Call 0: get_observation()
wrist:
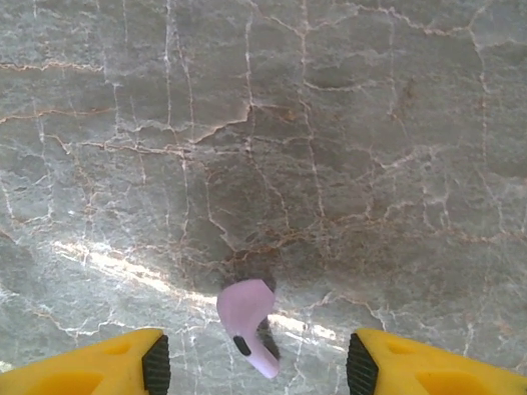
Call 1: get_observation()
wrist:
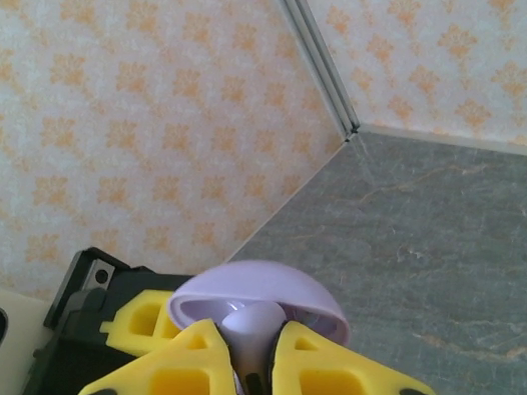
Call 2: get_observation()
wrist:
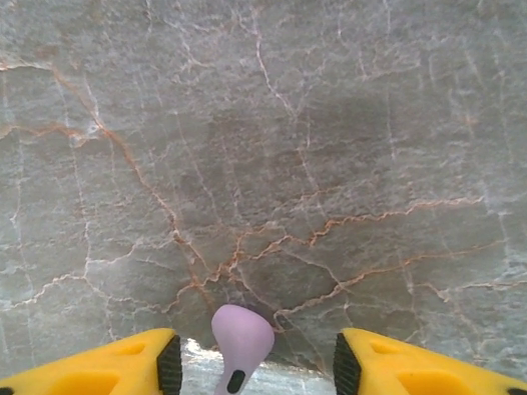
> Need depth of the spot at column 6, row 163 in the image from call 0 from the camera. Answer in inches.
4.4 inches.
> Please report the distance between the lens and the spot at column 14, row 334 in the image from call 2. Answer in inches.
4.6 inches.
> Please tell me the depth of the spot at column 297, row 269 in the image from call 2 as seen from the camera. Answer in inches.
4.0 inches.
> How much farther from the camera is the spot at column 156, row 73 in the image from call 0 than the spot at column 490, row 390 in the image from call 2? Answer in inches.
1.6 inches.
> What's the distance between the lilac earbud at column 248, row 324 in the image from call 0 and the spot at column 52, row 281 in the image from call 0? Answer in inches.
2.5 inches.
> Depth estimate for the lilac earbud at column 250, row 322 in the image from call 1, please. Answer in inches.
3.4 inches.
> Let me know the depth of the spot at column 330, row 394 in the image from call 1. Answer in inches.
2.8 inches.
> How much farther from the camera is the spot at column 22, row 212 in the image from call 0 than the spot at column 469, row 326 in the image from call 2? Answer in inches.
0.8 inches.
